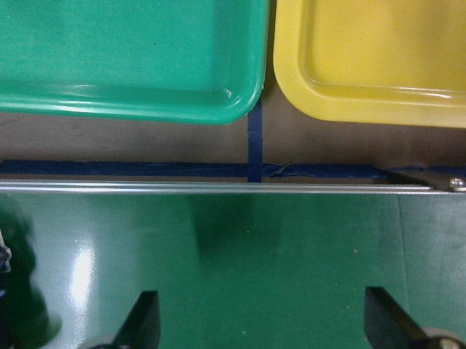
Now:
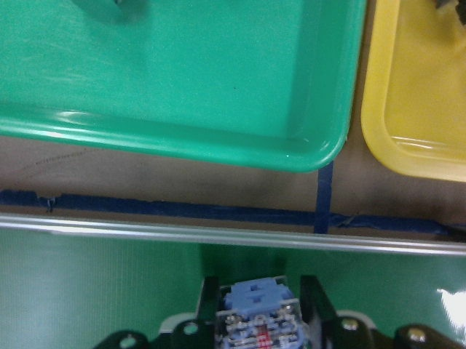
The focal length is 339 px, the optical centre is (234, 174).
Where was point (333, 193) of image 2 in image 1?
[264, 144]
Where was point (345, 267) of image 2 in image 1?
[245, 211]
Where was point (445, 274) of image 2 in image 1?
[348, 214]
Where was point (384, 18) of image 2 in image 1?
out of view
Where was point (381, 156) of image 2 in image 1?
[297, 102]
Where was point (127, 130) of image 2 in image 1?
[48, 94]
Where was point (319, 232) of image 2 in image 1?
[252, 183]
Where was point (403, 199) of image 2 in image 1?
[337, 146]
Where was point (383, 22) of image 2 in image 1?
out of view
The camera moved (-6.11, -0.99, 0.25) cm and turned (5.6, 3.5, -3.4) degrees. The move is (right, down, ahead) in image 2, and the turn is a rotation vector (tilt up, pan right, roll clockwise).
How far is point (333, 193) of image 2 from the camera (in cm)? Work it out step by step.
Match in image 1: (264, 144)
Lens distortion: small
Without the rotation = (264, 144) rotated by (-5.6, -3.5, 3.4) degrees = (244, 178)
Disparity in x = 244 - 333 = -89 px
Pixels from centre = 244 - 234 = 10 px
Depth = (focal length * move right - pixels from centre * move ahead) / disparity = (339 * (-6.11) - 10 * 0.25) / (-89) = (-2071.29 - 2.5) / (-89) = -2073.79 / (-89) = 23.3 cm
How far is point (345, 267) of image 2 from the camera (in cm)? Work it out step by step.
Match in image 1: (245, 211)
Lens distortion: small
Without the rotation = (245, 211) rotated by (-5.6, -3.5, 3.4) degrees = (221, 245)
Disparity in x = 221 - 345 = -124 px
Pixels from centre = 221 - 234 = -13 px
Depth = (focal length * move right - pixels from centre * move ahead) / disparity = (339 * (-6.11) - (-13) * 0.25) / (-124) = (-2071.29 - (-3.25)) / (-124) = -2068.04 / (-124) = 16.7 cm
